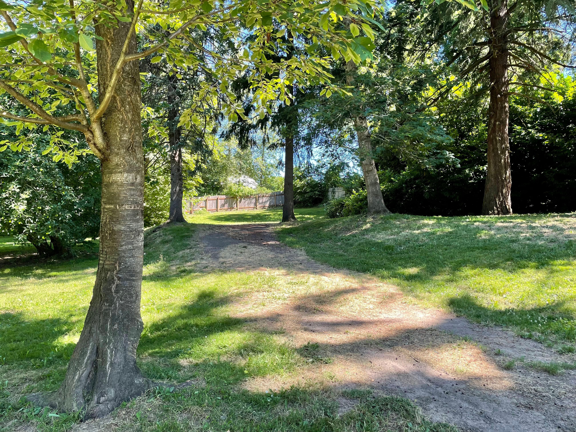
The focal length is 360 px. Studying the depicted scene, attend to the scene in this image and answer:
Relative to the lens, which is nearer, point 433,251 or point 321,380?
point 321,380

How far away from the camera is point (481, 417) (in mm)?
2656

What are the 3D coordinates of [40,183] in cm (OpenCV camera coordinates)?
(-647, -84, 931)

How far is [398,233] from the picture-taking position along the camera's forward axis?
33.2ft

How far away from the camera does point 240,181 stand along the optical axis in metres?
39.0

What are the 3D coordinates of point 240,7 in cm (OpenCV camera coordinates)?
(-36, -157, 269)

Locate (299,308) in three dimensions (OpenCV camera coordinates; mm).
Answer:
(176, 1431, 5520)

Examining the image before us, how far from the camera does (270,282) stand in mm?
6863

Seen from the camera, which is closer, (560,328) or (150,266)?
(560,328)

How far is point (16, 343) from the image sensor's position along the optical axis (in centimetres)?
455

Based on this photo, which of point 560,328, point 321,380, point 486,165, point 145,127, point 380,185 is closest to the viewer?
point 321,380

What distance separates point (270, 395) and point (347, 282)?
399cm

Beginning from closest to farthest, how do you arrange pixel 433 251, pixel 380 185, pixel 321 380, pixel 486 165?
pixel 321 380, pixel 433 251, pixel 486 165, pixel 380 185

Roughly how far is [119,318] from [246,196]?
32.2 metres

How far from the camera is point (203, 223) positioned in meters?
19.2

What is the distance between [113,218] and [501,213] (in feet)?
39.5

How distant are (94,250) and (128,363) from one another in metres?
12.3

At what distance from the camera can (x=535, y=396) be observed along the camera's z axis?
2.91 metres

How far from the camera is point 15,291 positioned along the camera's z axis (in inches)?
304

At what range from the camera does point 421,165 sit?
11898 millimetres

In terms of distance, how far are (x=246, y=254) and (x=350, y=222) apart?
4380 millimetres

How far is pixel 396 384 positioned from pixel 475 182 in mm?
12539
